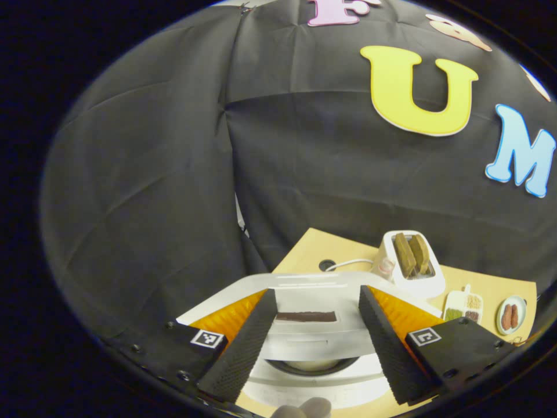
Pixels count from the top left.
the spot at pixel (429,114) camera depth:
31.9 centimeters
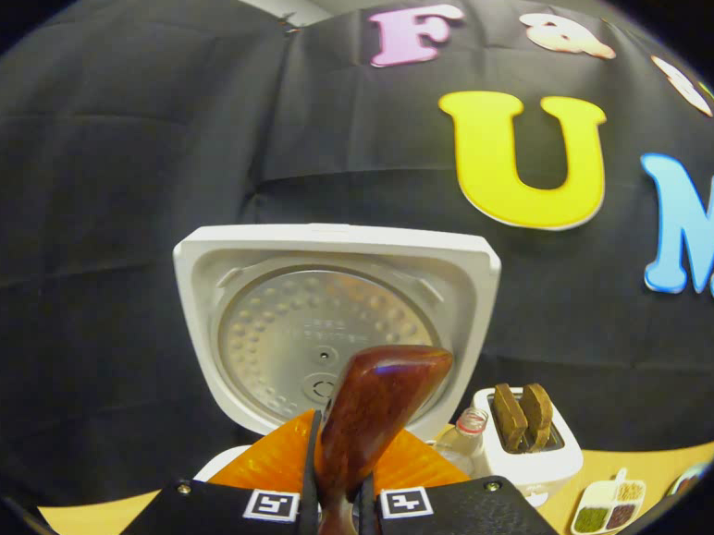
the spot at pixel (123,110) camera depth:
45.4 centimeters
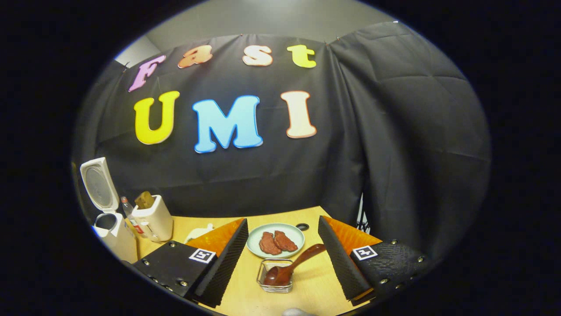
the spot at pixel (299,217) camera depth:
55.5 centimeters
